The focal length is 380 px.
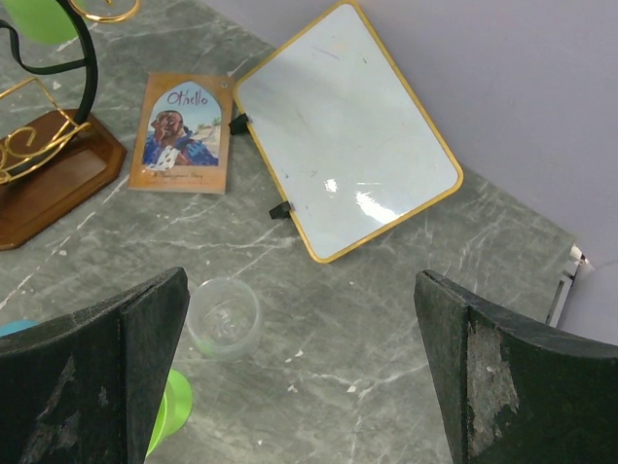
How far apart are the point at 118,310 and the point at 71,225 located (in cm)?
47.1

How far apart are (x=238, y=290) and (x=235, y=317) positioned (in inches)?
0.99

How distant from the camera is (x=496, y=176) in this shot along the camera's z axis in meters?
0.591

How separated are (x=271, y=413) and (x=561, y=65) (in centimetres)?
51.3

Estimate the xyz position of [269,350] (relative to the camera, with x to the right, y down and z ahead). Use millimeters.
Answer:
(-49, 146, 473)

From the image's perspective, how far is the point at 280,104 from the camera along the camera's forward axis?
530 millimetres

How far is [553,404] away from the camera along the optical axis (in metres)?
0.066

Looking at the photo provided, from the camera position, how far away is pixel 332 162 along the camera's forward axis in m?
0.495

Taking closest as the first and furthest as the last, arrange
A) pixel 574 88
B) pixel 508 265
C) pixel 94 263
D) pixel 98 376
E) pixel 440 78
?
1. pixel 98 376
2. pixel 574 88
3. pixel 94 263
4. pixel 440 78
5. pixel 508 265

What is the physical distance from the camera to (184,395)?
435 millimetres

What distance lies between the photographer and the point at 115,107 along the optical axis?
0.559 m

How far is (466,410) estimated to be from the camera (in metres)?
0.101

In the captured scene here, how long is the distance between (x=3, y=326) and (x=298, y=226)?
363 mm

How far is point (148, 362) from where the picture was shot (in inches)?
4.42

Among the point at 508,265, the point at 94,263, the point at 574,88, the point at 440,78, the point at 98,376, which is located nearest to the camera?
the point at 98,376

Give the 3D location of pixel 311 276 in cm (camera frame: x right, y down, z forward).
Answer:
(0.4, 6.0, 51.2)

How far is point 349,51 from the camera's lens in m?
0.494

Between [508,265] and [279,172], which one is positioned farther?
[508,265]

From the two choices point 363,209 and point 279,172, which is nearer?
point 363,209

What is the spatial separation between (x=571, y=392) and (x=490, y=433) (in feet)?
0.112

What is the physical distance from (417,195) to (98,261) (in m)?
0.401

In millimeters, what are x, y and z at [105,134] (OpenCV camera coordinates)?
(-282, -135, 530)

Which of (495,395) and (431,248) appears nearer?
(495,395)
